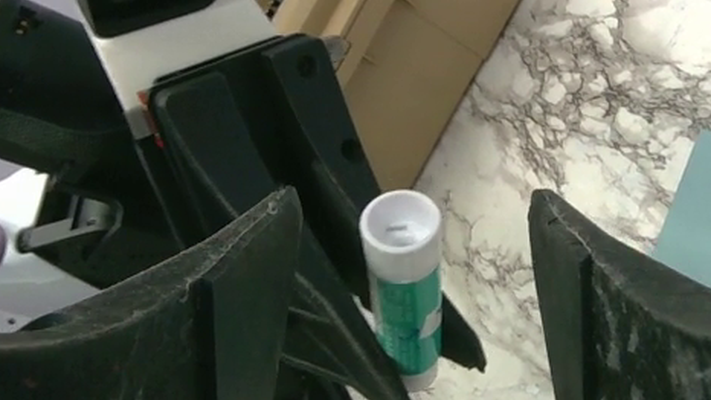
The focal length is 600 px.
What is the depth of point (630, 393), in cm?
6.3
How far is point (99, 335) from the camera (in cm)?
6.2
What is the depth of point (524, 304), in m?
0.49
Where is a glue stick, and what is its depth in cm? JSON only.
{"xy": [403, 219], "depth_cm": 14.4}
